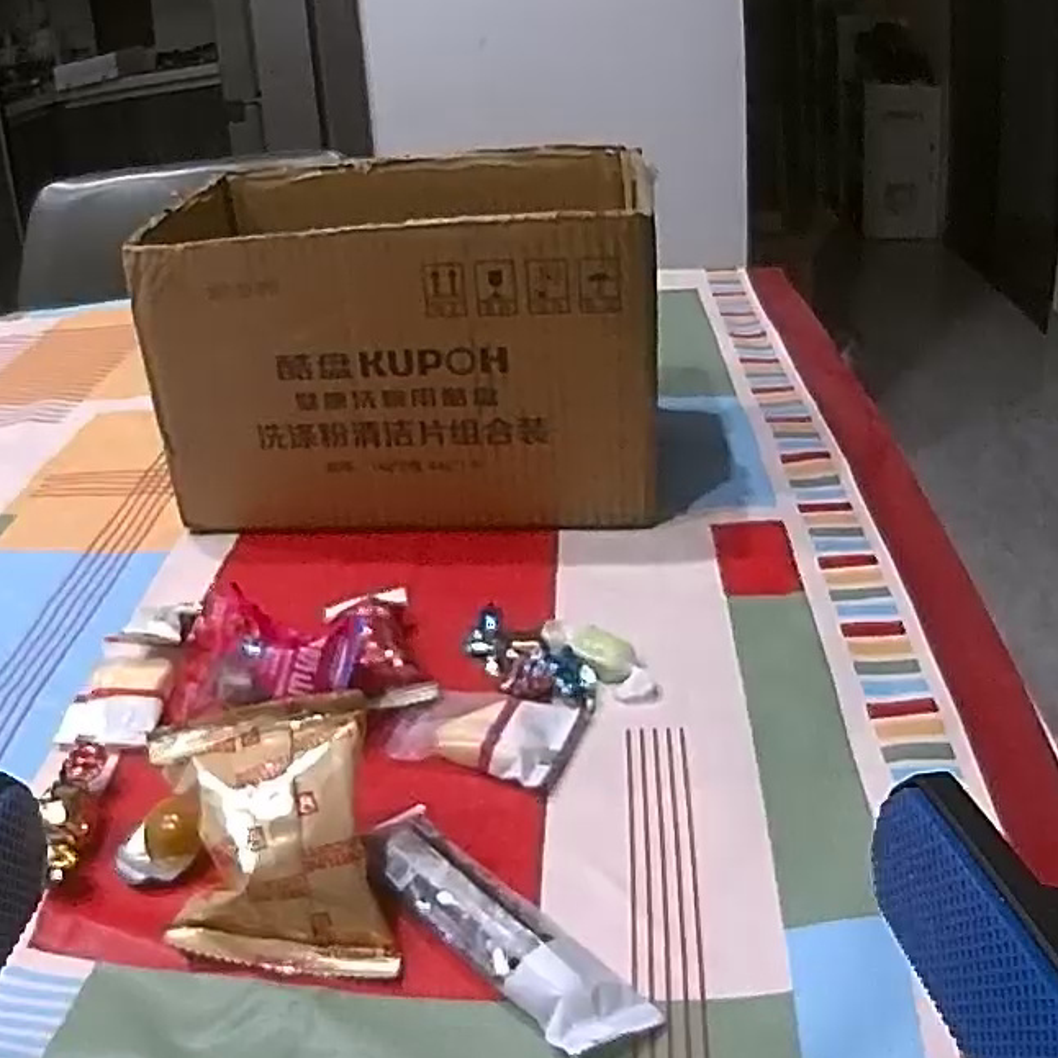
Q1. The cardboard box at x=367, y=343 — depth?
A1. 43.2 cm

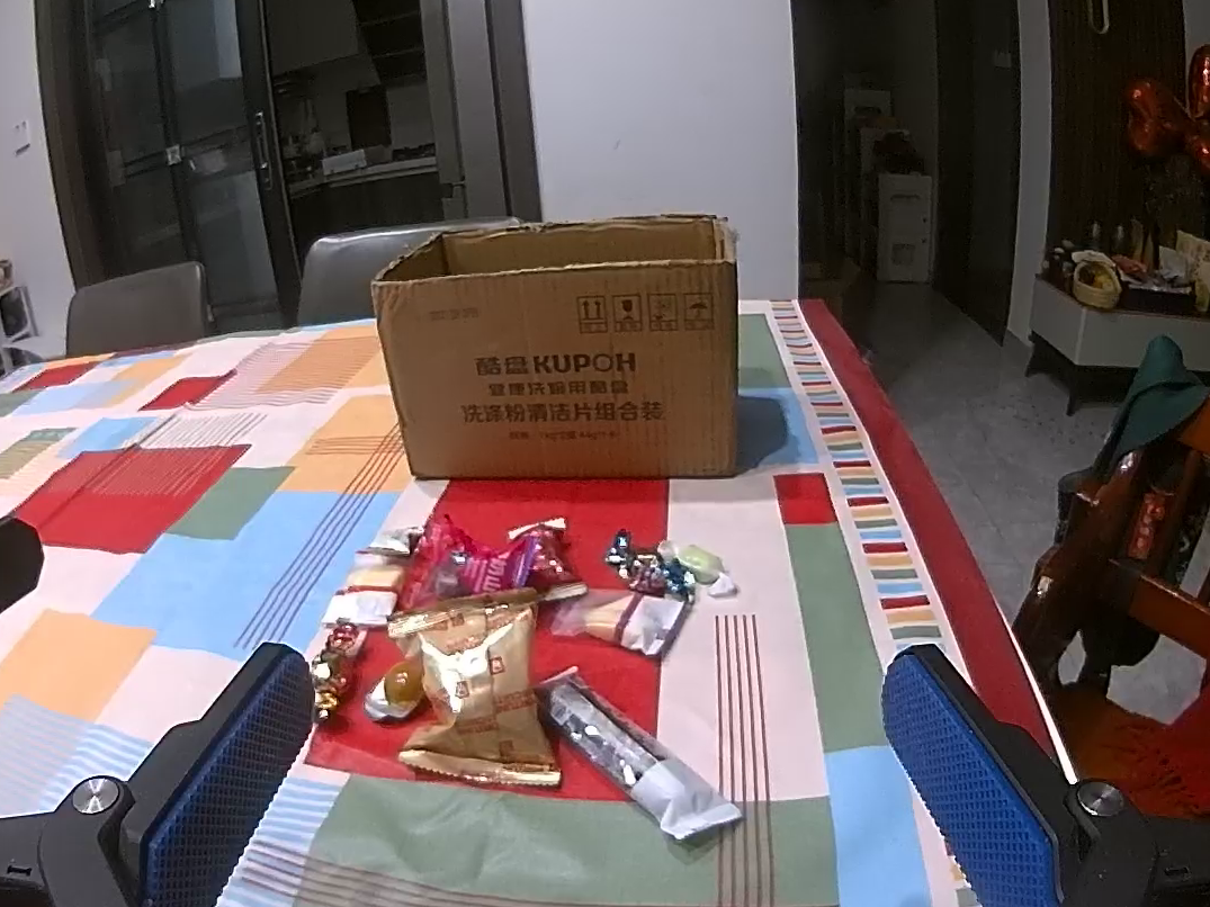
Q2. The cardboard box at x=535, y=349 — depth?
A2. 43.3 cm

